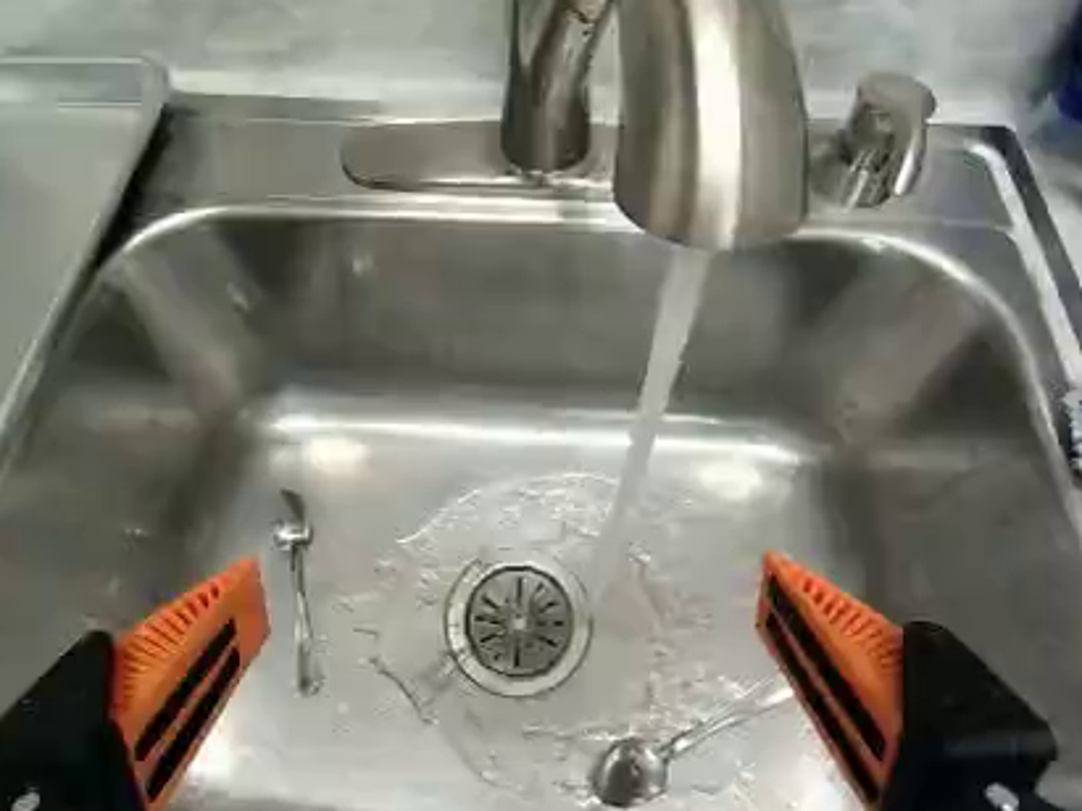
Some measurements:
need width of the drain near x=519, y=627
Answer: ~11.2 cm
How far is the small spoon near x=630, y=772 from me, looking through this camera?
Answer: ~44.5 cm
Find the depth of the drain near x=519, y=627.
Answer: ~49.7 cm
